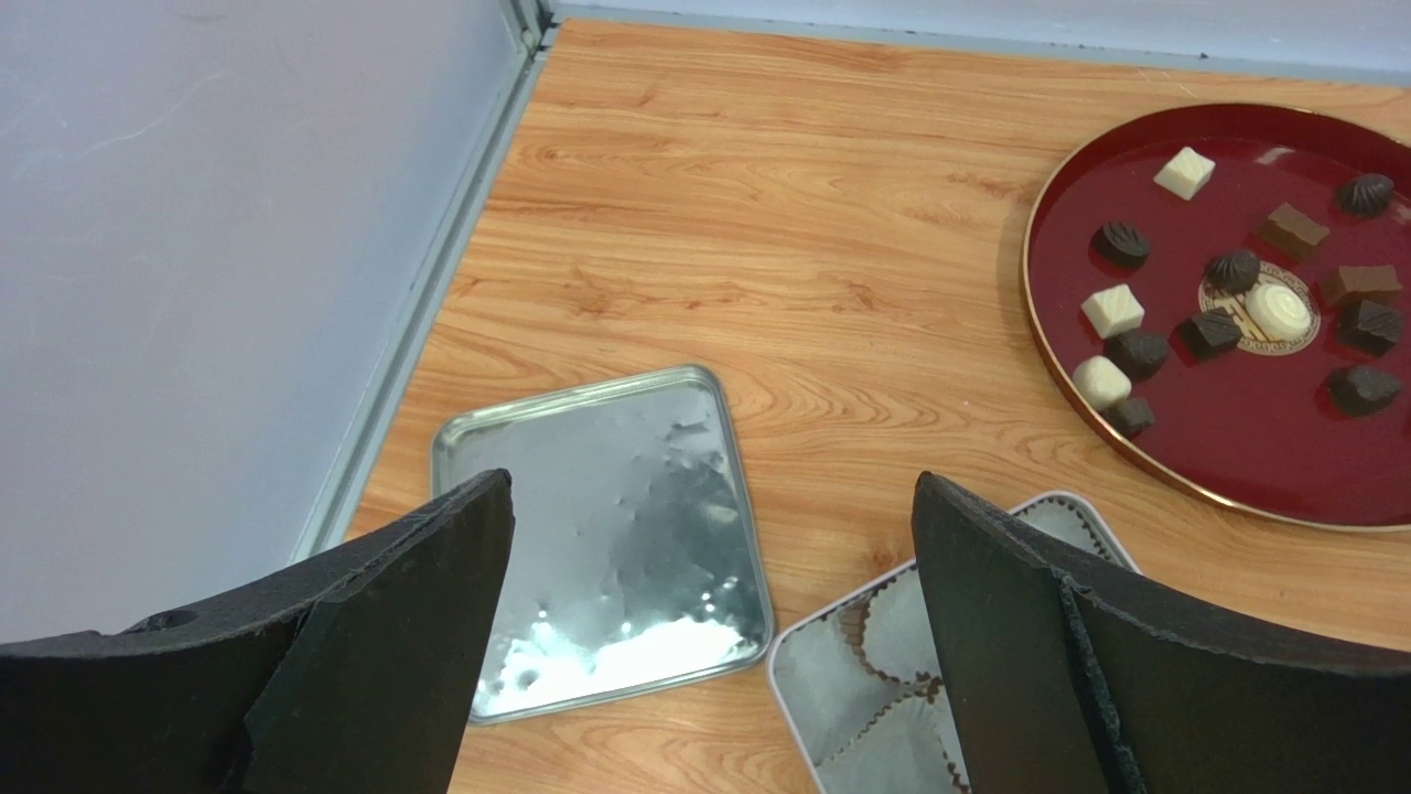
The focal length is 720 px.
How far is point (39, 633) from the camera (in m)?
0.328
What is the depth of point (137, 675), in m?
0.052
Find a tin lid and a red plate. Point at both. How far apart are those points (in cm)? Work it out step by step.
Tin lid: pixel (634, 613), depth ≈ 40.4 cm
Red plate: pixel (1251, 442), depth ≈ 41.4 cm
Gap across the image ≈ 37.2 cm
Depth gap = 41.4 − 40.4 = 1.0 cm
Total distance = √(gap across the image² + depth gap²) = √(37.2² + 1.0²) = 37.2 cm
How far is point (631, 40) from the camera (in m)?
0.605
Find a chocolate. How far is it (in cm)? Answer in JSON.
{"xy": [1291, 229], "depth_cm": 45.4}
